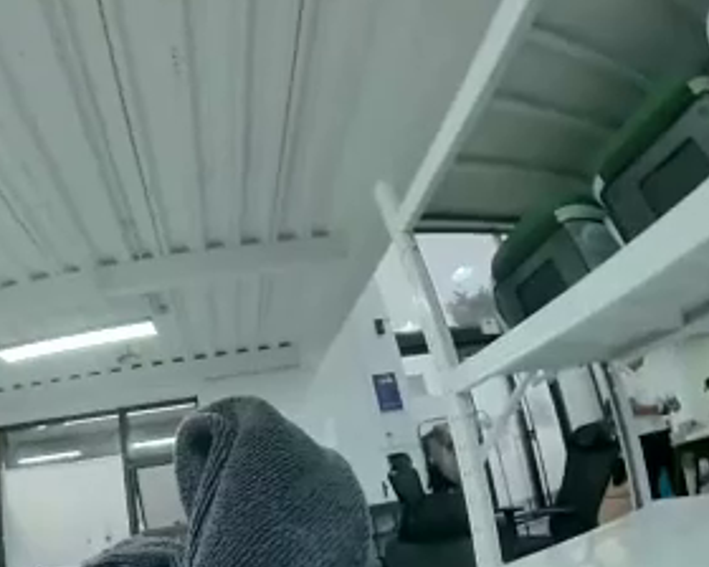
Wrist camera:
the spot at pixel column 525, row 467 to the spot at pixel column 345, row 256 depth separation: 6.3 ft
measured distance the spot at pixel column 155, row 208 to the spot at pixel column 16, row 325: 5.6 ft
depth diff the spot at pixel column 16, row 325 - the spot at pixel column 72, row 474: -2.4 ft
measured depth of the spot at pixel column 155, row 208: 6.7 ft
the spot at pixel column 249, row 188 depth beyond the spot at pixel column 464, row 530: 2.8 ft
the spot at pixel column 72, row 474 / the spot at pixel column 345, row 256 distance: 12.1 ft
